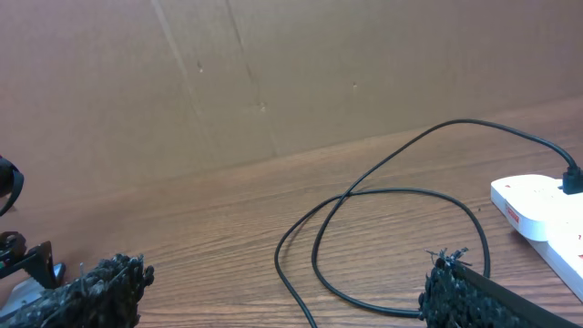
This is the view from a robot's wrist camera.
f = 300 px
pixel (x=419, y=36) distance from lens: 20.5 inches
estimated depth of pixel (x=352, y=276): 12.4 inches
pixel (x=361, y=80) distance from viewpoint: 22.4 inches
